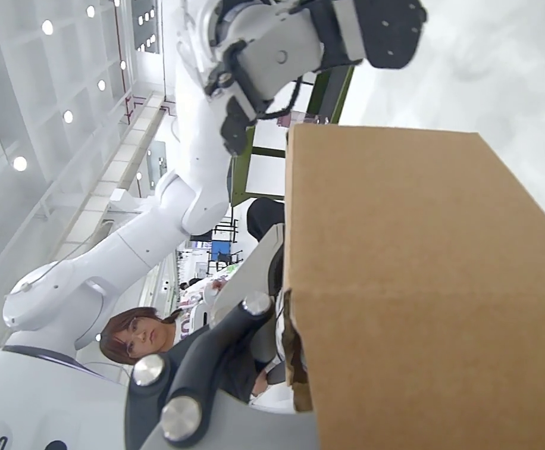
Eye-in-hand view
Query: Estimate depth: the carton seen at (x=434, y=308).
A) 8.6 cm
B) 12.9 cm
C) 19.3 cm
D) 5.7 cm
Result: D)
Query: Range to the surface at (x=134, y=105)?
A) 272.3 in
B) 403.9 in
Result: A)
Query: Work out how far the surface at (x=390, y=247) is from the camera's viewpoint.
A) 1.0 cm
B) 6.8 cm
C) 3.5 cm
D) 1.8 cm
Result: B)
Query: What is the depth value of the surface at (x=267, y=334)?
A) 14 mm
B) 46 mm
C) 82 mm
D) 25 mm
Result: C)
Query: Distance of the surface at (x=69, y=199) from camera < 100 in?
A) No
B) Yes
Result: A)
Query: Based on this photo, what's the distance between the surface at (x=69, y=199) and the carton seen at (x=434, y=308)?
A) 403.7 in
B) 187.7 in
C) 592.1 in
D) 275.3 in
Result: D)
